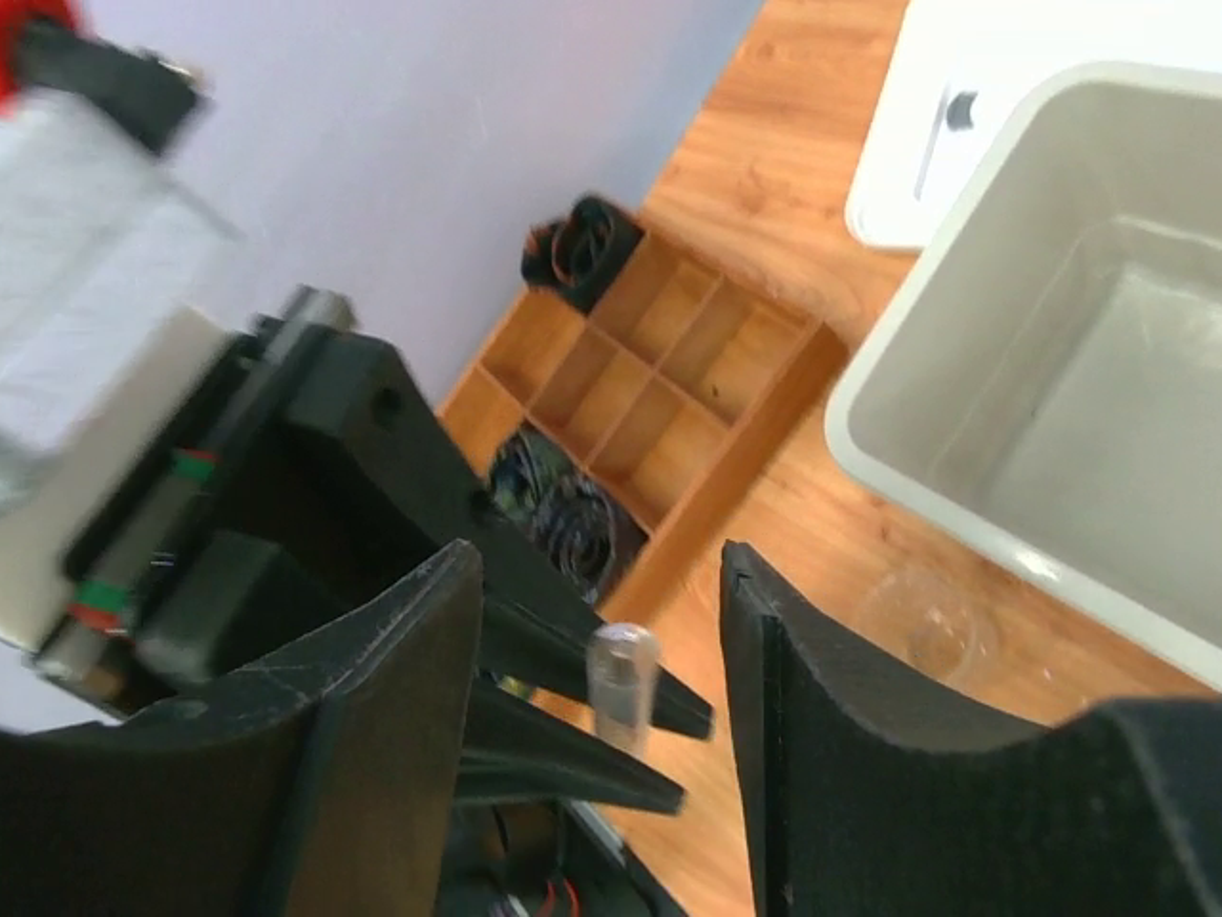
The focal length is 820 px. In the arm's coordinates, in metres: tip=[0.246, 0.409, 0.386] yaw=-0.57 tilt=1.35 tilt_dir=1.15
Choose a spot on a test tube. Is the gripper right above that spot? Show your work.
Test tube: pixel (625, 650)
Going straight down, the gripper lands at: (1014, 742)
Error right in the image ≈ -0.016 m
Error up in the image ≈ -0.009 m, ignoring height (the point only appears above the landing spot because of the viewpoint)
Image right, in the arm's axes = (cos(yaw), sin(yaw)) = (cos(-0.57), sin(-0.57)) = (0.842, -0.540)
Image up, in the arm's axes = (-sin(yaw), cos(yaw)) = (0.540, 0.842)
Move = error right × image right + error up × image up = -0.016 × (0.842, -0.540) + (-0.009) × (0.540, 0.842) = (-0.018, 0.001) m
Goal = tip + move = (0.246, 0.409) + (-0.018, 0.001) = (0.228, 0.410) m
Length of the move = √((-0.018)² + 0.001²) = 0.018 m
Lined up (within 0.02 m)? 0.018 < 0.02, so yes
